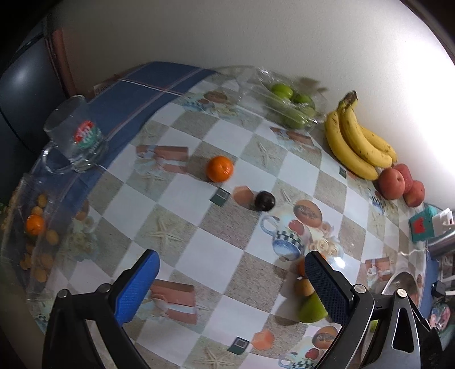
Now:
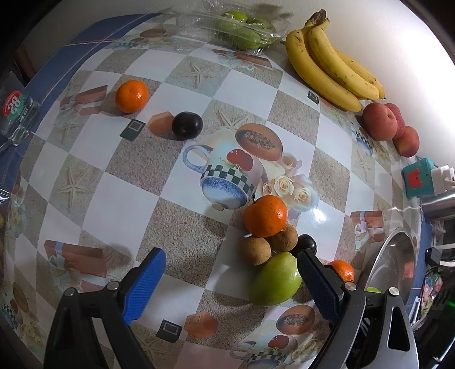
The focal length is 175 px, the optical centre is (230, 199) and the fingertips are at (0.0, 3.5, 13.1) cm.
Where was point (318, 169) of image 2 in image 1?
[344, 231]
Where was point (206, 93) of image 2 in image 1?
[272, 173]
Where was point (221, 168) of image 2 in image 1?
[285, 233]
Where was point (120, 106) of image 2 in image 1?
[211, 176]
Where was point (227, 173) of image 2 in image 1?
[288, 237]
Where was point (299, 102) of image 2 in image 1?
[333, 179]
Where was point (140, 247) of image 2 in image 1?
[228, 285]
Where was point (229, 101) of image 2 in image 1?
[288, 181]
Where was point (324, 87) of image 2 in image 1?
[351, 163]
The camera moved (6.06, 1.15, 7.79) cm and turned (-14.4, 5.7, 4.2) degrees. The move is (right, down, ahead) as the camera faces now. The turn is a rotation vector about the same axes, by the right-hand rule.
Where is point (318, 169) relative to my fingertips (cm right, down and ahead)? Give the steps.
Match in image 1: (344, 231)
Lens distortion: too large to triangulate
Depth ≈ 18.2 cm
Right of the camera ≈ 10.2 cm
Down from the camera ≈ -3.6 cm
From the fingertips = (right, down, depth) - fingertips = (10.2, -3.6, 18.2) - (0.0, 3.5, 13.1) = (10.2, -7.1, 5.1) cm
Between the fingers? no
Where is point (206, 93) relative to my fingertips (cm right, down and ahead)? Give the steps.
Match in image 1: (272, 173)
Lens distortion: too large to triangulate
Depth ≈ 17.0 cm
Right of the camera ≈ -2.7 cm
Down from the camera ≈ -12.1 cm
From the fingertips = (right, down, depth) - fingertips = (-2.7, -12.1, 17.0) - (0.0, 3.5, 13.1) = (-2.7, -15.6, 3.9) cm
Between the fingers? no
